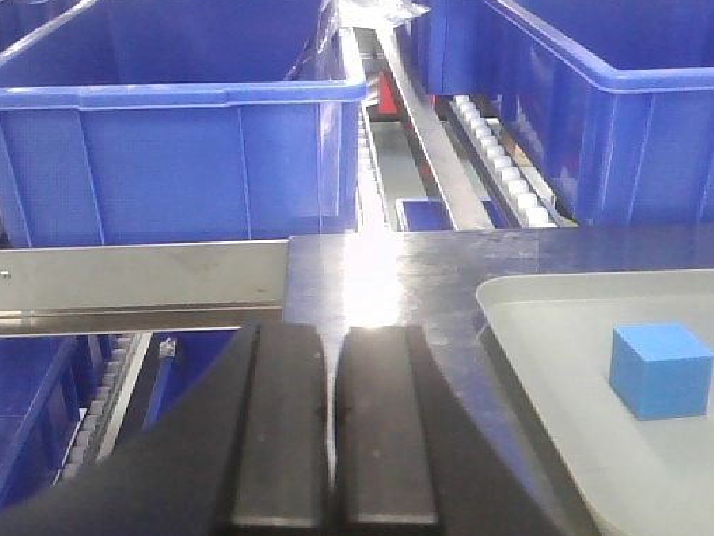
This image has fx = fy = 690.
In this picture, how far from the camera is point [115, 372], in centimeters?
123.2cm

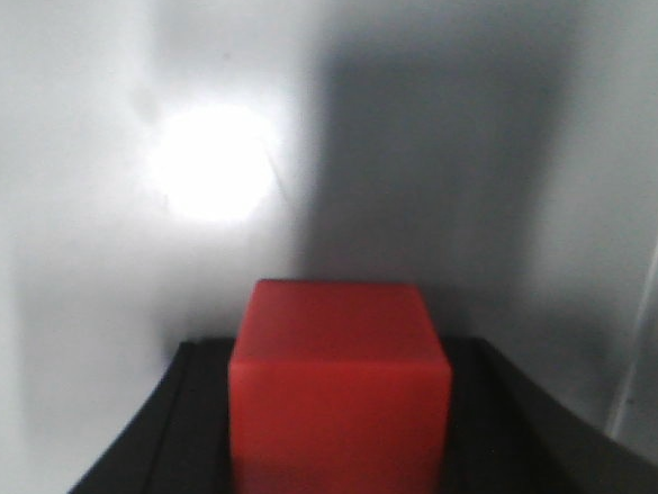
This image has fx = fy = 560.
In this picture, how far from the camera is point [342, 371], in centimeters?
8.4cm

